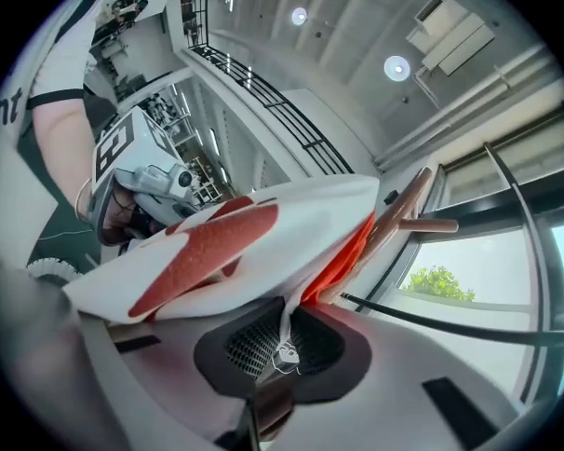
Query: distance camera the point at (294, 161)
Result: around 2.04 meters
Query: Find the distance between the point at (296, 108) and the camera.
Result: around 2.50 meters
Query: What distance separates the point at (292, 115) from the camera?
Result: around 2.47 meters
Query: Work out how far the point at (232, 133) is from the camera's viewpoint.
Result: around 3.40 meters
